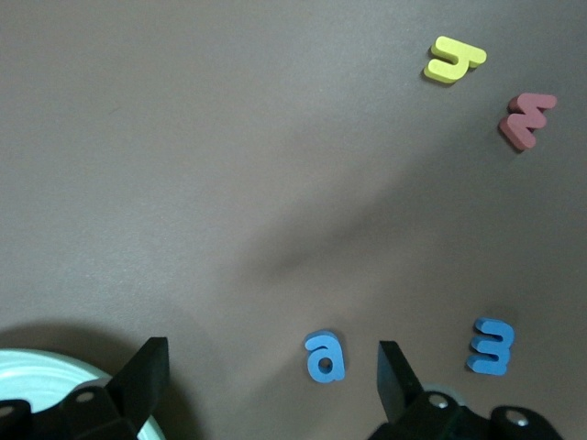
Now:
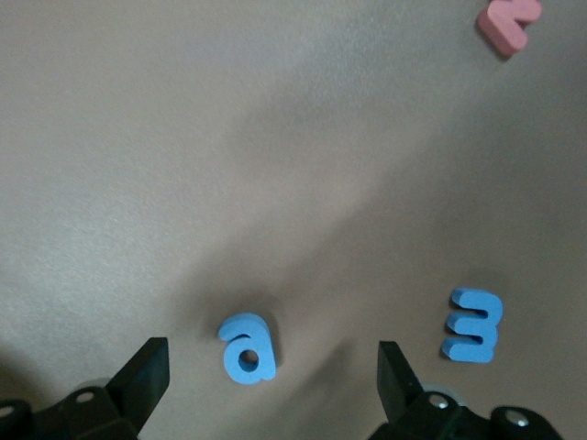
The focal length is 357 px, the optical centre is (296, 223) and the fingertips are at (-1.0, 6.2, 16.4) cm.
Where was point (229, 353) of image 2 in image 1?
[312, 360]
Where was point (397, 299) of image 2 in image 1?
[434, 324]
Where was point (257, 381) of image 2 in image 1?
[330, 381]
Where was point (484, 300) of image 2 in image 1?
[500, 327]
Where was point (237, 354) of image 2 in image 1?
[317, 360]
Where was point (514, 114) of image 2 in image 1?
[525, 191]
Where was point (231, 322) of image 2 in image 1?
[314, 336]
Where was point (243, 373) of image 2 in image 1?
[321, 374]
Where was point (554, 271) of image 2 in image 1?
[554, 308]
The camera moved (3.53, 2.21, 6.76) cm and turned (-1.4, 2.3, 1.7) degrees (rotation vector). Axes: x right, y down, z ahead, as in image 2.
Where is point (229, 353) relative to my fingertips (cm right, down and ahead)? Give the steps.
Same point in image 1: (312, 360)
Lens distortion: small
Corrected for the turn = (312, 360) rotated by (1.4, -2.3, -1.7) degrees = (301, 350)
Shift in x = 301 - 229 = 72 px
Pixels from centre = 301 - 296 = 5 px
Depth = (focal length × move right - pixels from centre × move ahead) / shift = (357 × 3.53 - 5 × 6.76) / 72 = (1260.21 - 33.8) / 72 = 1226.41 / 72 = 17.0 cm
Right of the camera = (x - centre x) × depth / focal length = (229 - 296) × 17.0 / 357 = -3.2 cm
Down from the camera = (y - centre y) × depth / focal length = (353 - 223) × 17.0 / 357 = 6.2 cm
From the fingertips = (right, down, depth) - fingertips = (-3.2, 6.2, 17.0) - (-1.0, 6.2, 16.4) = (-2.2, 0.0, 0.6) cm
Between the fingers? maybe
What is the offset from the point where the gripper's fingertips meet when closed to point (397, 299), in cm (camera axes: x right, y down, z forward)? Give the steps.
Same point in image 1: (434, 324)
Lens distortion: small
Corrected for the turn = (434, 324) rotated by (1.4, -2.3, -1.7) degrees = (420, 309)
Shift in x = 420 - 397 = 23 px
Pixels from centre = 420 - 296 = 124 px
Depth = (focal length × move right - pixels from centre × move ahead) / shift = (357 × 3.53 - 124 × 6.76) / 23 = (1260.21 - 838.24) / 23 = 421.97 / 23 = 18.3 cm
Right of the camera = (x - centre x) × depth / focal length = (397 - 296) × 18.3 / 357 = 5.2 cm
Down from the camera = (y - centre y) × depth / focal length = (299 - 223) × 18.3 / 357 = 3.9 cm
From the fingertips = (right, down, depth) - fingertips = (5.2, 3.9, 18.3) - (-1.0, 6.2, 16.4) = (6.2, -2.3, 1.9) cm
Between the fingers? no
